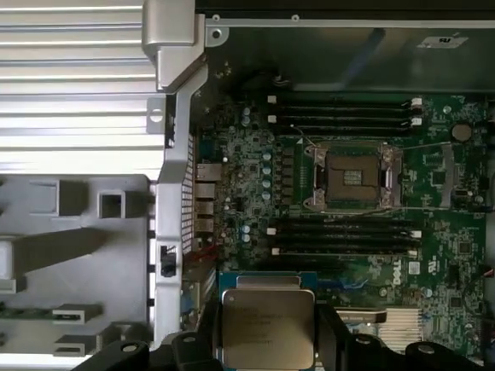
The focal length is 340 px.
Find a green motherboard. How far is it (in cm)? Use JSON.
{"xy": [416, 257], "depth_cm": 35.9}
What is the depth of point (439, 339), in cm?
36.0
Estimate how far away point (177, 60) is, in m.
0.216
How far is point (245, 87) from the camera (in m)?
0.354
